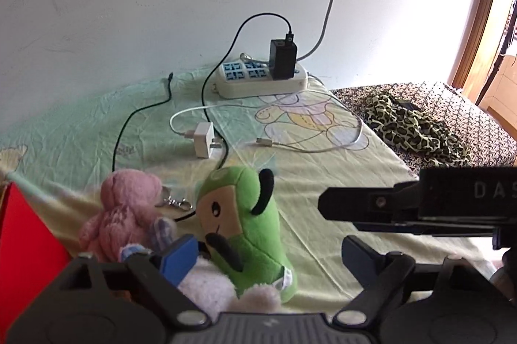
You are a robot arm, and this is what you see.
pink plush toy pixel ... (124,214)
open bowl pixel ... not in view
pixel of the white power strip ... (260,79)
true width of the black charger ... 1.8 inches
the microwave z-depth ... not in the image
